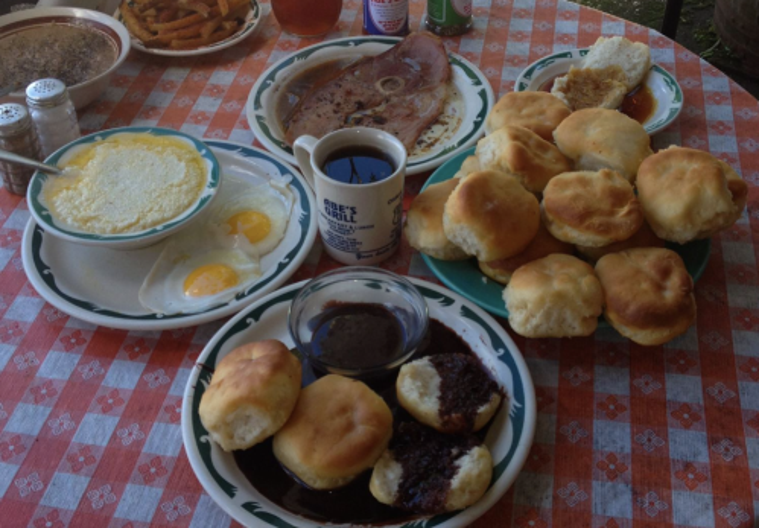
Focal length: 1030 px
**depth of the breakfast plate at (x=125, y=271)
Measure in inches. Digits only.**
36.5

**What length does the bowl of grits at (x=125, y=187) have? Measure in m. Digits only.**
0.175

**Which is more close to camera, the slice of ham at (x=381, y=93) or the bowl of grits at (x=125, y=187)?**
bowl of grits

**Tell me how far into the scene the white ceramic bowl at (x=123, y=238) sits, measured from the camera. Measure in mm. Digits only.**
885

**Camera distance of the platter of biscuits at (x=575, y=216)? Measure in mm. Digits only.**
832

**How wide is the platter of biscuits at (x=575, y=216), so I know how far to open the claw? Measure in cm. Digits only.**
26.9

